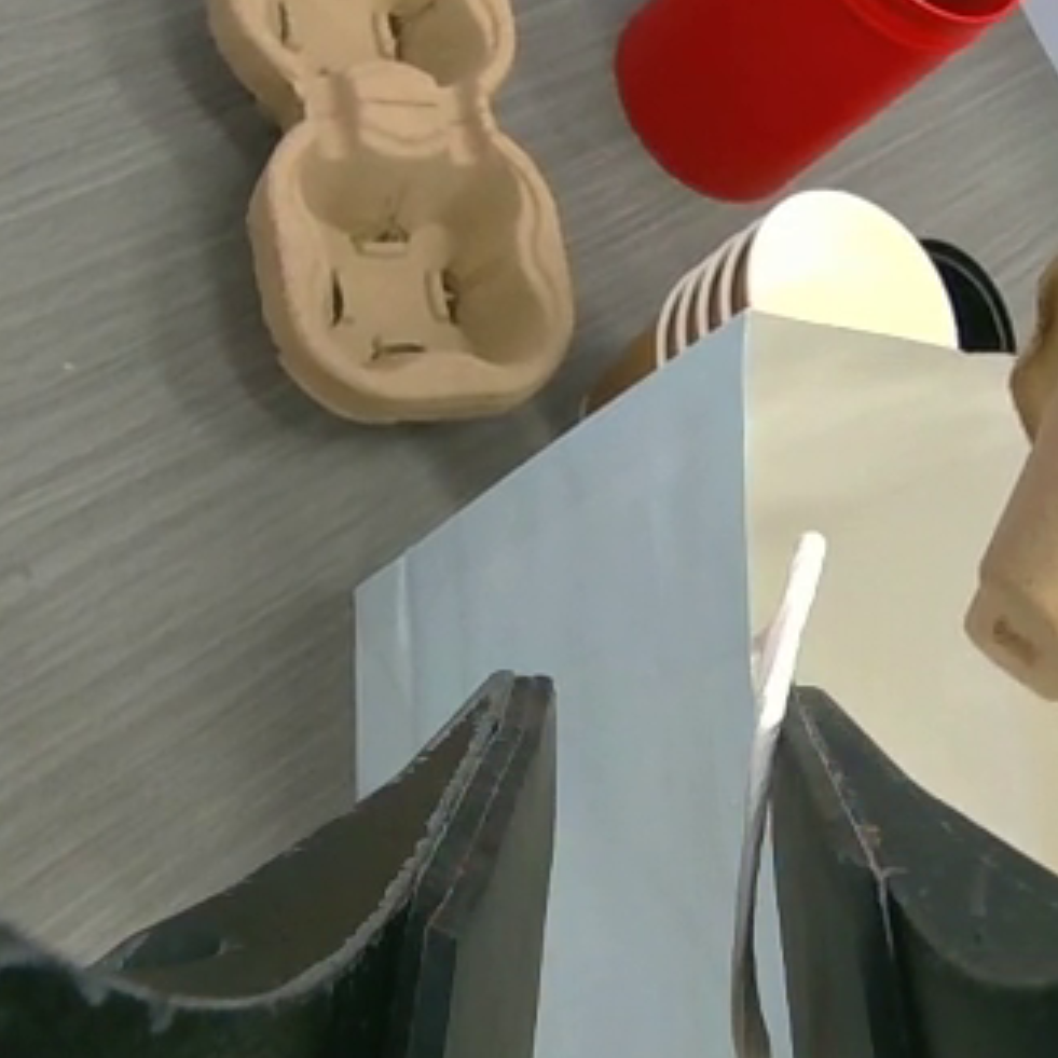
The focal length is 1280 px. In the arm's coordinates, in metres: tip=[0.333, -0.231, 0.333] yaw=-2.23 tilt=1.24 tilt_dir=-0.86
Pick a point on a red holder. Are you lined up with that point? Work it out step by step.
Red holder: at (781, 37)
Going straight down, the gripper lands at: (184, 861)
Error right in the picture ≈ 0.171 m
Error up in the picture ≈ 0.315 m
Picture right, in the arm's axes = (cos(yaw), sin(yaw)) = (cos(-2.23), sin(-2.23)) = (-0.612, -0.790)
Picture up, in the arm's axes = (-sin(yaw), cos(yaw)) = (0.790, -0.612)
Move = error right × picture right + error up × picture up = 0.171 × (-0.612, -0.790) + 0.315 × (0.790, -0.612) = (0.144, -0.328) m
Goal = tip + move = (0.333, -0.231) + (0.144, -0.328) = (0.477, -0.559) m
Length of the move = √(0.144² + (-0.328)²) = 0.358 m
Lined up (within 0.02 m)? 0.358 ≥ 0.02, so no
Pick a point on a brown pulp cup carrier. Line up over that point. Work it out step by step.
Brown pulp cup carrier: at (406, 224)
Going straight down, the gripper lands at: (184, 861)
Error right in the picture ≈ 0.047 m
Error up in the picture ≈ 0.230 m
Picture right, in the arm's axes = (cos(yaw), sin(yaw)) = (cos(-2.23), sin(-2.23)) = (-0.612, -0.790)
Picture up, in the arm's axes = (-sin(yaw), cos(yaw)) = (0.790, -0.612)
Move = error right × picture right + error up × picture up = 0.047 × (-0.612, -0.790) + 0.230 × (0.790, -0.612) = (0.153, -0.178) m
Goal = tip + move = (0.333, -0.231) + (0.153, -0.178) = (0.486, -0.409) m
Length of the move = √(0.153² + (-0.178)²) = 0.235 m
Lined up before the move (within 0.02 m)? 0.235 ≥ 0.02, so no
